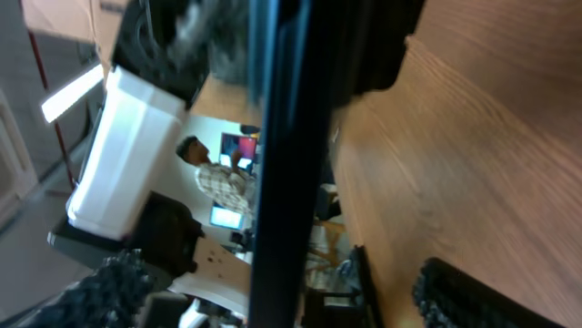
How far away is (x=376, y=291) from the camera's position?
482mm

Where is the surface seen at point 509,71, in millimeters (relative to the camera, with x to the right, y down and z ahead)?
(234, -96, 309)

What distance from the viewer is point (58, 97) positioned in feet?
7.844

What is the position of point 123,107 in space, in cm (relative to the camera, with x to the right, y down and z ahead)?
(-11.7, -3.9, 20.8)

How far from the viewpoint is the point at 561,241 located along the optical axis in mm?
234

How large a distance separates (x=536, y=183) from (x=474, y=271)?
110 millimetres

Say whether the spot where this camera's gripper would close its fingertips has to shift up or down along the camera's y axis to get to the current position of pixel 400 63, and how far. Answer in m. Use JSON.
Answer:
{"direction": "up", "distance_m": 0.072}

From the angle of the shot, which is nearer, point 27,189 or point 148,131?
point 148,131

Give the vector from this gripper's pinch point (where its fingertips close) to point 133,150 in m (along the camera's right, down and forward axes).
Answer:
(-0.121, -0.044, 0.136)

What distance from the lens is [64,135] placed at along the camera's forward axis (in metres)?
3.005

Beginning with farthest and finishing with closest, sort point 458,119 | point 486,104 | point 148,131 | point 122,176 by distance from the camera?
point 458,119, point 486,104, point 122,176, point 148,131

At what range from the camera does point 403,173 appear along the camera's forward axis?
468 millimetres

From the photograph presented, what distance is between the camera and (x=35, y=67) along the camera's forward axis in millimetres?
2639

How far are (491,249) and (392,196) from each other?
7.96 inches

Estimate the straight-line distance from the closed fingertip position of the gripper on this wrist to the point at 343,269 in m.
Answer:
0.537

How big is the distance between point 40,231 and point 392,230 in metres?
3.442

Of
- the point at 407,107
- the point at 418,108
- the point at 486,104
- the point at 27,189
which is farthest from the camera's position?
the point at 27,189

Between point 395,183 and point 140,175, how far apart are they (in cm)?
38.6

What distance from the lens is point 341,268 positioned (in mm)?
595

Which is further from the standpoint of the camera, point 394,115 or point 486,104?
point 394,115

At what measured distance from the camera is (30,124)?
266.4cm

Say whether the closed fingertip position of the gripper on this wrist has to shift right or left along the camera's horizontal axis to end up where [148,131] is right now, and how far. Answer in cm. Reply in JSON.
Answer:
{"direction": "left", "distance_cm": 10.5}

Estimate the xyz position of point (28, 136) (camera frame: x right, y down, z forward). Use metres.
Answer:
(-2.361, -0.240, 2.657)

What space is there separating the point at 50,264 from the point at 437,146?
3675 millimetres

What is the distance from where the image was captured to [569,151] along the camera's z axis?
240 mm

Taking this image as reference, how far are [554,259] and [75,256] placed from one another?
16.54 inches

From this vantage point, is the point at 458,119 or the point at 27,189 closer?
the point at 458,119
